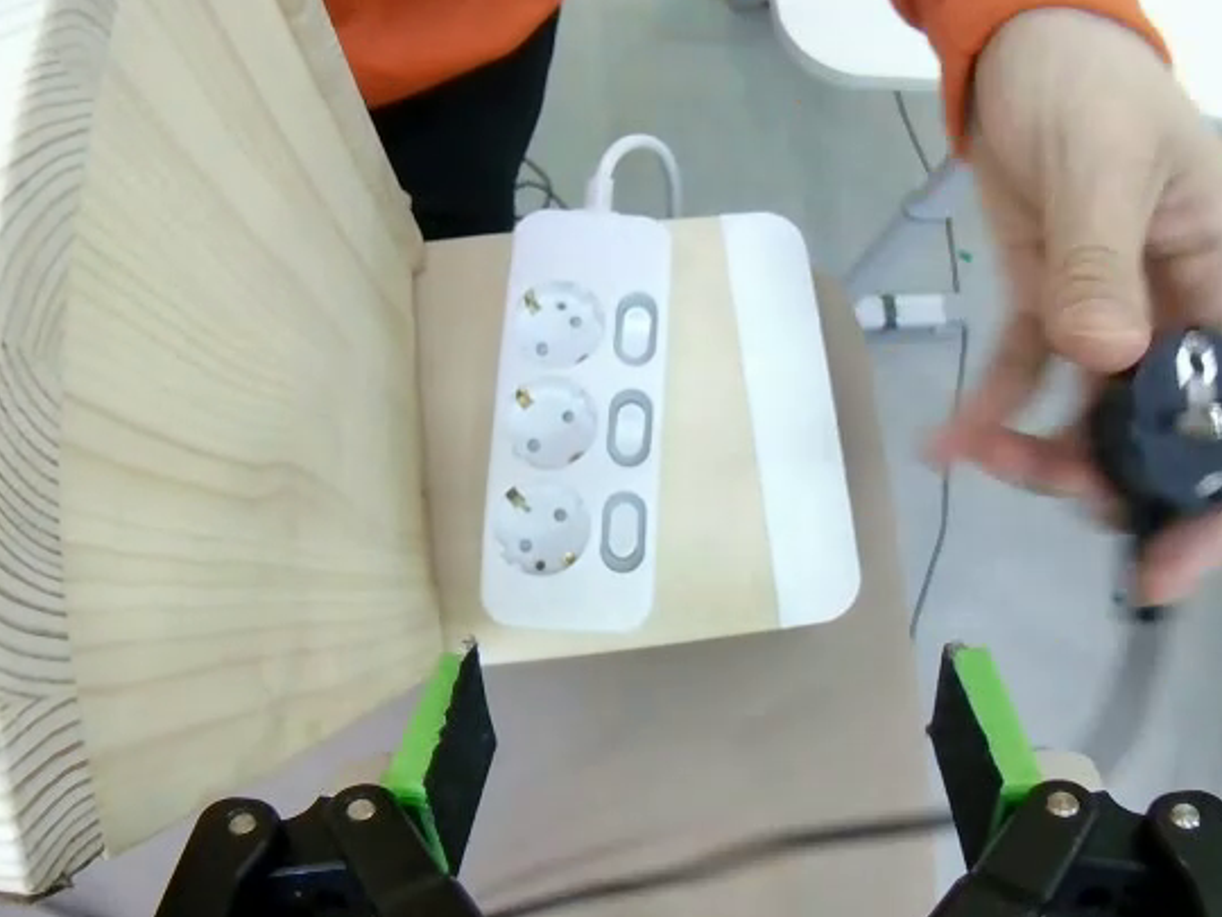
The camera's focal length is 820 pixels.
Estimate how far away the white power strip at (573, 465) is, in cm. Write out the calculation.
True size ~ 17.5 cm
Opposite edges: (565, 630), (587, 212)
Size in pixels = sqrt((587 - 565)**2 + (630 - 212)**2) = 419 px
Depth = focal length * true size / size in pixels = 820 * 17.5 / 419 = 34.2 cm
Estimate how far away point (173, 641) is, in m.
0.112
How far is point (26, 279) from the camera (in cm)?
7.4
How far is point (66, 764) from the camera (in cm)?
7.4
